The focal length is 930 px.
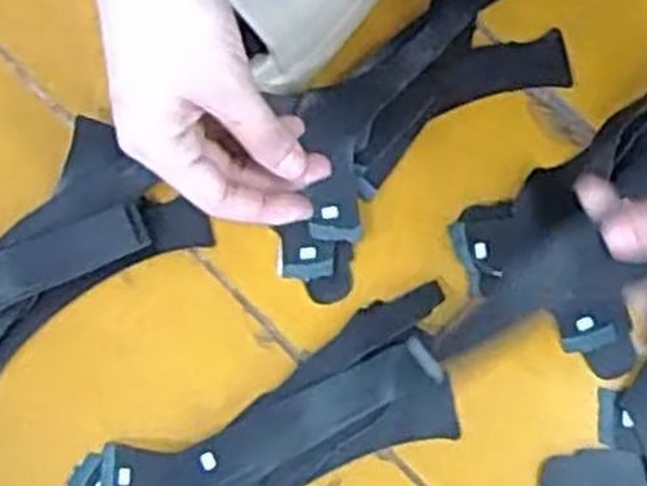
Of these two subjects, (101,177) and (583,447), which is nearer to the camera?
(583,447)

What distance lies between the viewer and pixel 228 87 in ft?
1.234

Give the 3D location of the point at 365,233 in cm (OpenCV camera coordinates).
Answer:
(2.3, -0.5, 50.1)

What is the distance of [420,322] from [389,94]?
12.6 centimetres

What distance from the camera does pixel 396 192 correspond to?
504mm

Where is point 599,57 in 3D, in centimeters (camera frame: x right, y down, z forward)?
(15.6, -10.5, 50.9)

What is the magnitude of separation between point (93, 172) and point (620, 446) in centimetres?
31.5

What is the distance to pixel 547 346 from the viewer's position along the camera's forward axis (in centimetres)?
48.0

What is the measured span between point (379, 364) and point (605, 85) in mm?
199

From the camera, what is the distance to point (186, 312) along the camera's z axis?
0.512 meters

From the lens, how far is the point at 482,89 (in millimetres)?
512

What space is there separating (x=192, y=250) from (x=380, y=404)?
130mm

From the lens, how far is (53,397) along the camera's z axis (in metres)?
0.513

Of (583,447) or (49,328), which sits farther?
(49,328)

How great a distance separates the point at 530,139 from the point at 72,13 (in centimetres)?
26.8

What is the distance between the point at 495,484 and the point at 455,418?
0.039 metres

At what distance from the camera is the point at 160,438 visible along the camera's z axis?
50.3cm

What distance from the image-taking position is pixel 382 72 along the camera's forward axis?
1.678ft

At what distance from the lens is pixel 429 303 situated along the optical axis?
49.0cm

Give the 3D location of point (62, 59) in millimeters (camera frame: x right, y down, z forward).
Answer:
(-145, -103, 546)
